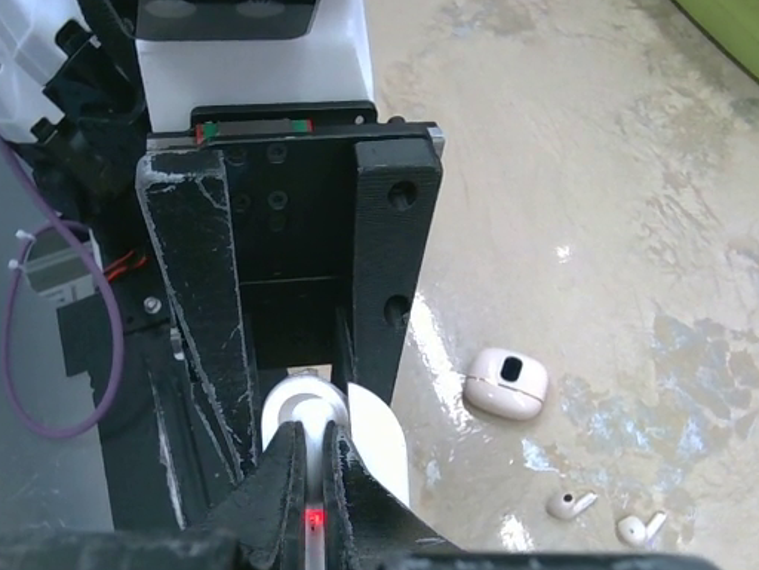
- width across the earbud case at pixel (x=506, y=385): 0.054 m.
- the earbud case at pixel (x=506, y=385) depth (from camera): 0.386 m.
